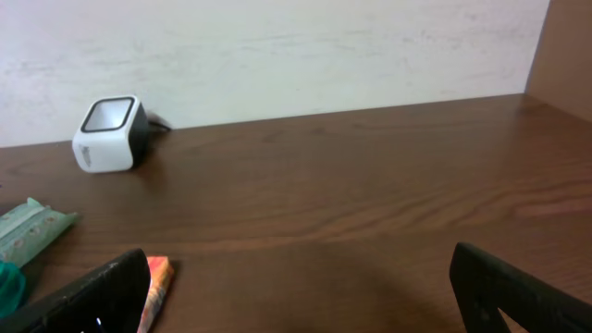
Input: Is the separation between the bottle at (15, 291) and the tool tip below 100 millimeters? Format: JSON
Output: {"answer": false}
